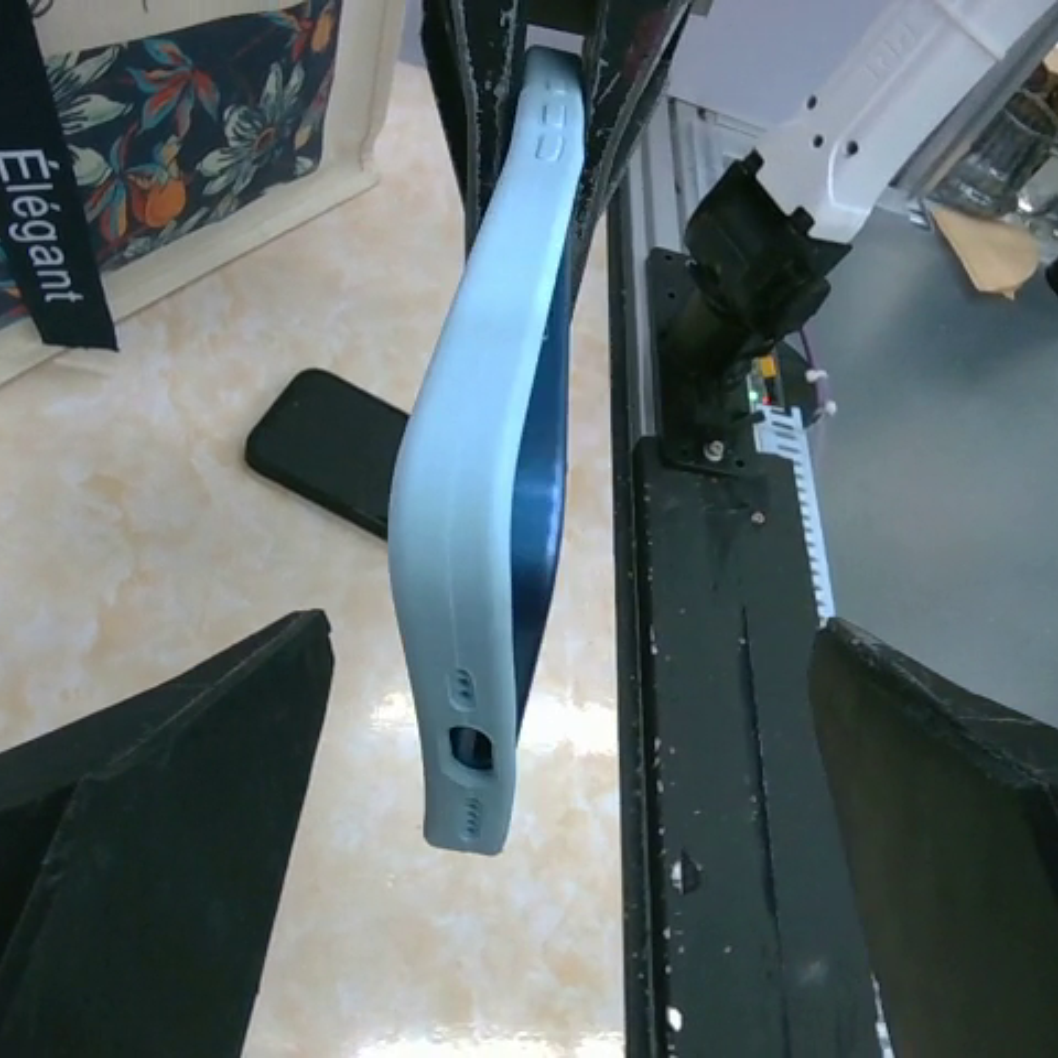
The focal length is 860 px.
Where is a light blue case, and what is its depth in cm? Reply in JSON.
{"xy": [481, 468], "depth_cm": 8.8}
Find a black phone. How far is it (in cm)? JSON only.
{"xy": [322, 441], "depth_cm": 47.3}
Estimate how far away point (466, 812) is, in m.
0.115
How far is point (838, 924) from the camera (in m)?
0.443
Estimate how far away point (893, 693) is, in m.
0.108
